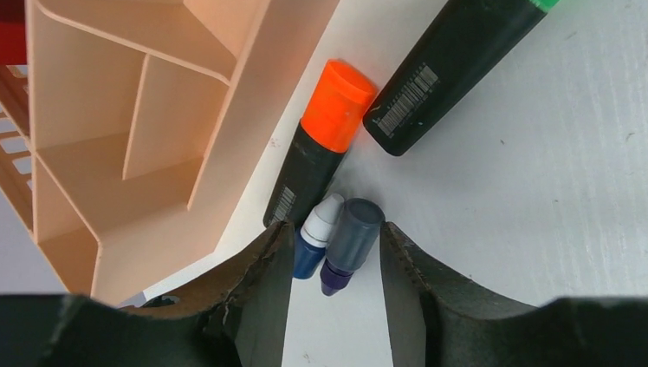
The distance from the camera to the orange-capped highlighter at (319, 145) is 16.8 centimetres.
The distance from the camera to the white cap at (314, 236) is 18.5 centimetres.
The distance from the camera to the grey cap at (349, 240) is 17.0 centimetres.
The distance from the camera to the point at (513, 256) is 14.0 centimetres.
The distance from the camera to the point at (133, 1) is 16.7 centimetres.
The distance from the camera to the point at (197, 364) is 5.6 centimetres.
